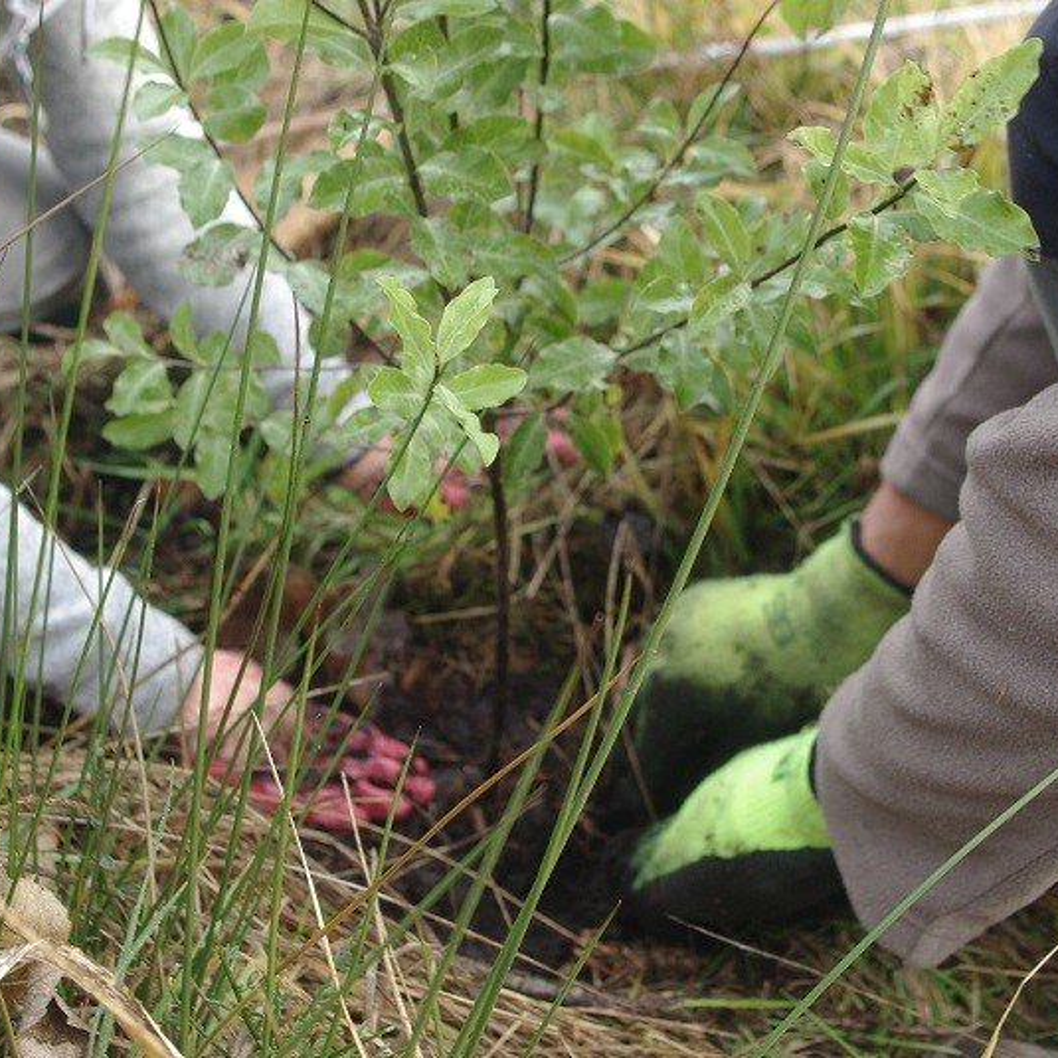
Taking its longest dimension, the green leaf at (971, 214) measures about five centimetres.
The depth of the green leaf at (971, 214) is eighty-four centimetres.
